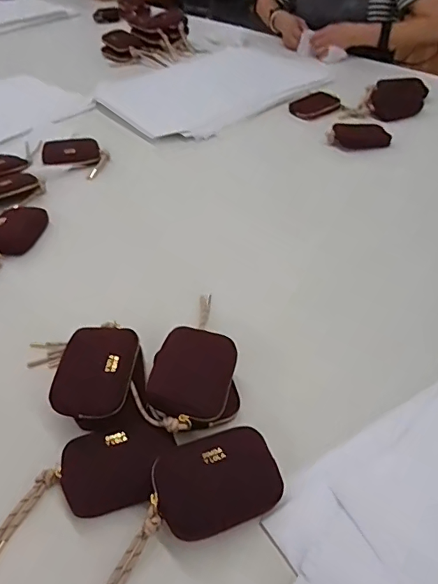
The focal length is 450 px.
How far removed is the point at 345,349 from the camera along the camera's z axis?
1.882 ft

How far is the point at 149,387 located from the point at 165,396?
2.1cm

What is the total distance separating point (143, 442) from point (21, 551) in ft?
0.48

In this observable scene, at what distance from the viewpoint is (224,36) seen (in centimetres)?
157.9

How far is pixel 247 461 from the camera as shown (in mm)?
425

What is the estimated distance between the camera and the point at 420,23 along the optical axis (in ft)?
4.14

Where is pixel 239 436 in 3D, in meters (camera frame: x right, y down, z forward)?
(0.020, 0.146, 0.445)

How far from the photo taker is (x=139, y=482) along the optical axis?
0.42 meters

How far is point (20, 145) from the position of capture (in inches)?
37.84

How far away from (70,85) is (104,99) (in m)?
0.59

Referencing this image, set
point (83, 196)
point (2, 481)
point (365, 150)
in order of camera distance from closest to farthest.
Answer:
point (2, 481) → point (83, 196) → point (365, 150)

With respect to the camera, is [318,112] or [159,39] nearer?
[318,112]

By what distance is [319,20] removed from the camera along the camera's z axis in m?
1.37

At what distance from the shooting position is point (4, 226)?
727mm

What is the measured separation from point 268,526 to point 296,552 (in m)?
0.03

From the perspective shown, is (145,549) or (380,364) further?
(380,364)

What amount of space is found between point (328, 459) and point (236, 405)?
109 mm

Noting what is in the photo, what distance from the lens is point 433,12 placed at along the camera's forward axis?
48.89 inches

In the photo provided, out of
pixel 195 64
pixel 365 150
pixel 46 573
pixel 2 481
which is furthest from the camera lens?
pixel 195 64

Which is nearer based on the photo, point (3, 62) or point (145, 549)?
point (145, 549)

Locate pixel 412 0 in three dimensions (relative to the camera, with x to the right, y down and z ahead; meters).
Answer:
(0.498, -0.750, 1.232)

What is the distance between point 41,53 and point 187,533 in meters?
1.70

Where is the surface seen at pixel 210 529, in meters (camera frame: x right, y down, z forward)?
(-0.008, 0.217, 0.396)
